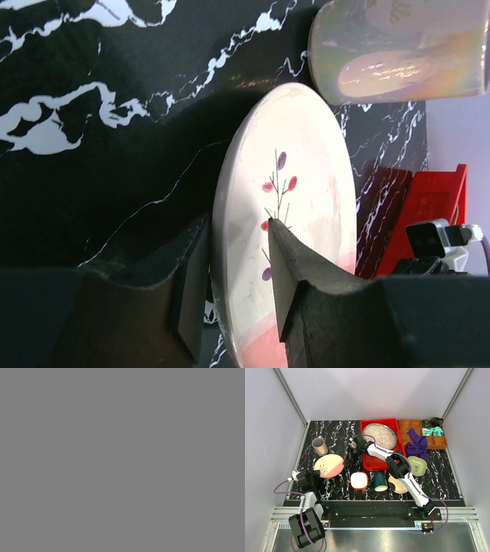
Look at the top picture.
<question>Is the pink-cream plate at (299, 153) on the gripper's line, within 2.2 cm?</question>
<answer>No</answer>
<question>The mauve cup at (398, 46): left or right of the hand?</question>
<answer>right</answer>
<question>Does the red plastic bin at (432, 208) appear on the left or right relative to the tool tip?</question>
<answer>right</answer>
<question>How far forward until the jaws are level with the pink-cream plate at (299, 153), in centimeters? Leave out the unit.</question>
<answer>8.3</answer>
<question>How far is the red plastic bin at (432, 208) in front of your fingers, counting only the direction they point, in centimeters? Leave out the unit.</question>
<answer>19.5</answer>
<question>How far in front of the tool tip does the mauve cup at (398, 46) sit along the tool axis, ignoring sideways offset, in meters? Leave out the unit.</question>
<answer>0.114</answer>
